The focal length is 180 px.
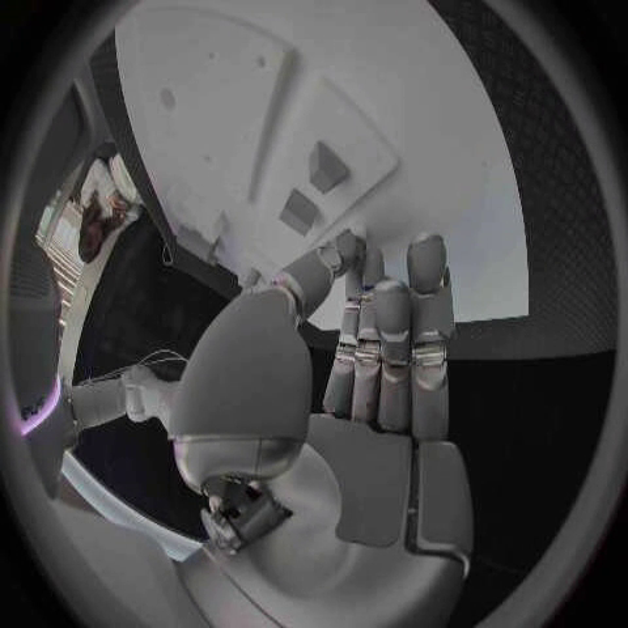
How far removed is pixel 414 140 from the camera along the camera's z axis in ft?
0.199

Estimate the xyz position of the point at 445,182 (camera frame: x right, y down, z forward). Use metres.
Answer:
(0.066, -0.054, 0.068)

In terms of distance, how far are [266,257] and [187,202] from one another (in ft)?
0.363

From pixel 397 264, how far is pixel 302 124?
104 millimetres

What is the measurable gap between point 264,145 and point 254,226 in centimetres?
9.0

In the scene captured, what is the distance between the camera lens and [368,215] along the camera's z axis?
10.9cm

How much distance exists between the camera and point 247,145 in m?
0.085

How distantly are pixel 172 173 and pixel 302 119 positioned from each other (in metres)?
0.158

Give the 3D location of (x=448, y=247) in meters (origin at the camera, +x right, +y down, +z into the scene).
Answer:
(0.087, -0.035, 0.097)

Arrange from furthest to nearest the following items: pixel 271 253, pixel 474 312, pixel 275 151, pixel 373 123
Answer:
pixel 271 253, pixel 474 312, pixel 275 151, pixel 373 123

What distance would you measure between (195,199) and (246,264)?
0.121m

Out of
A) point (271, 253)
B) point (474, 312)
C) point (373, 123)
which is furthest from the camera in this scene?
point (271, 253)

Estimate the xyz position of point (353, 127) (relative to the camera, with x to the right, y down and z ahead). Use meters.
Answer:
(0.017, -0.067, 0.063)

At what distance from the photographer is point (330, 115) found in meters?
0.061

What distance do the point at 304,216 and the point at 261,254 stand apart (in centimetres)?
12.6

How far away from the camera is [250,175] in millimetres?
104

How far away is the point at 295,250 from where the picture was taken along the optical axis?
0.172 m

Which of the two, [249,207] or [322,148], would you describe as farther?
[249,207]

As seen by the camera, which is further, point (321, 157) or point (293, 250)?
point (293, 250)

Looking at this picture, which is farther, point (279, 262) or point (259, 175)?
point (279, 262)

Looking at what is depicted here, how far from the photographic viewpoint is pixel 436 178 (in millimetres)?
69

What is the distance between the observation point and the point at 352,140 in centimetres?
6.8

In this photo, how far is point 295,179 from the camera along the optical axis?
0.329 ft
